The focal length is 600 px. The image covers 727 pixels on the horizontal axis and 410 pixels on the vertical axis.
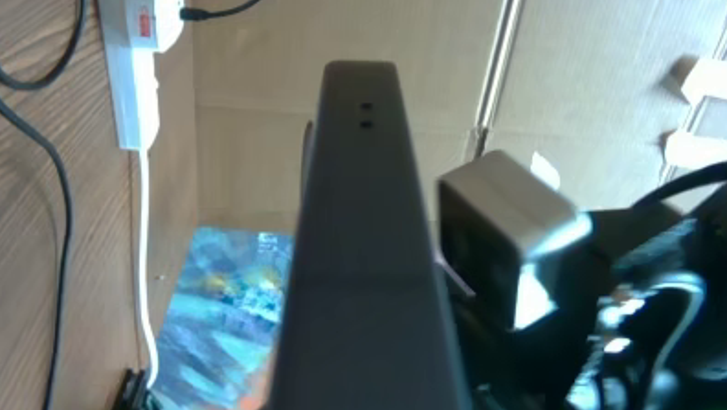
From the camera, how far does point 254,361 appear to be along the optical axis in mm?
1147

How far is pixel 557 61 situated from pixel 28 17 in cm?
72.7

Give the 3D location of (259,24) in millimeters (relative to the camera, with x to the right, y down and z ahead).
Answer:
(-147, -251, 844)

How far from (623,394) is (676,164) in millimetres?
853

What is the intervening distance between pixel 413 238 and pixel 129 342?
595mm

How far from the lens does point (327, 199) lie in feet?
0.278

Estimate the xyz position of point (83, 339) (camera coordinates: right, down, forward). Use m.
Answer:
(-0.230, 0.110, 0.466)

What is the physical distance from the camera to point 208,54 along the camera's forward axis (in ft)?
2.821

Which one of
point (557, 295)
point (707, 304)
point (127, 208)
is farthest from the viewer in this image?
point (127, 208)

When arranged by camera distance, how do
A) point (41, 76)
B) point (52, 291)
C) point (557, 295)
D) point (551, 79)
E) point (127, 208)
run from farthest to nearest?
point (551, 79) → point (127, 208) → point (52, 291) → point (41, 76) → point (557, 295)

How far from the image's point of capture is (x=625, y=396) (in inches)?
9.34

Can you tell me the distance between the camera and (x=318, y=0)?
32.72 inches

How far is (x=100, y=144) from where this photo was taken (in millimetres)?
484

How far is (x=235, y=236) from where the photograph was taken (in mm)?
1010

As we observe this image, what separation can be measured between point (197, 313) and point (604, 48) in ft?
2.618

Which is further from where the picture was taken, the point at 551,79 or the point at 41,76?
the point at 551,79

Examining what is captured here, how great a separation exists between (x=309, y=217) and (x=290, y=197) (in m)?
0.904

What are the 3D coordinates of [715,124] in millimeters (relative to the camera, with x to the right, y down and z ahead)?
(526, -119, 950)

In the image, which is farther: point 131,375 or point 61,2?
point 131,375

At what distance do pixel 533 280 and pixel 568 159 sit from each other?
837 mm

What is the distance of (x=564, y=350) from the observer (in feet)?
0.664

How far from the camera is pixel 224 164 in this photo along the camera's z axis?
37.15 inches

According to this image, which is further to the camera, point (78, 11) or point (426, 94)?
point (426, 94)
